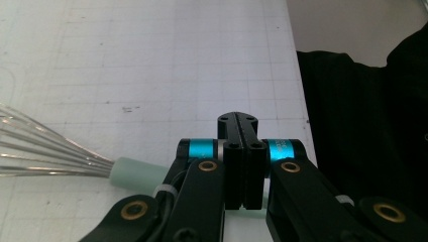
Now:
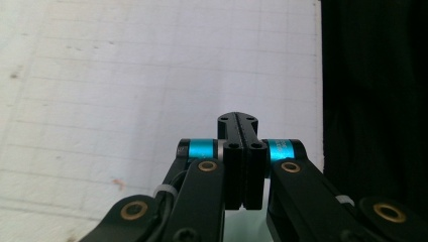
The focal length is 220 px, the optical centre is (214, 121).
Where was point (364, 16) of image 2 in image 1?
[343, 96]
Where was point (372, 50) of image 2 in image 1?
[356, 130]
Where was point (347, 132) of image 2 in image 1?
hidden
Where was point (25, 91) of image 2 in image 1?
out of view
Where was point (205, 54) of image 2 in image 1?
hidden
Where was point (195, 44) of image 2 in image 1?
hidden
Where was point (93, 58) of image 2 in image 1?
[77, 215]
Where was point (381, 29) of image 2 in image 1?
[360, 109]
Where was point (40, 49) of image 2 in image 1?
[13, 209]
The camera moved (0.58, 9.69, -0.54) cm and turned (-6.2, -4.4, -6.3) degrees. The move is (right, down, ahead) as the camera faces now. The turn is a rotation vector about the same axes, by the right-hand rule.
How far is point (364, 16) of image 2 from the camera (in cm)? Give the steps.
Match in image 1: (343, 96)
Lens distortion: small
Without the rotation = (343, 96) rotated by (6.2, 4.4, 6.3) degrees = (373, 86)
Disparity in y = 86 - 16 = 70 px
Pixels from centre = 86 - 121 = -35 px
Depth = (focal length × move down - pixels from centre × move ahead) / disparity = (220 × 9.69 - (-35) × (-0.54)) / 70 = (2131.8 - 18.9) / 70 = 2112.9 / 70 = 30.2 cm
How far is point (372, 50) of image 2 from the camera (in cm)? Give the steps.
Match in image 1: (356, 130)
Lens distortion: small
Without the rotation = (356, 130) rotated by (6.2, 4.4, 6.3) degrees = (380, 123)
Disparity in y = 123 - 50 = 73 px
Pixels from centre = 123 - 121 = 2 px
Depth = (focal length × move down - pixels from centre × move ahead) / disparity = (220 × 9.69 - 2 × (-0.54)) / 73 = (2131.8 - (-1.08)) / 73 = 2132.88 / 73 = 29.2 cm
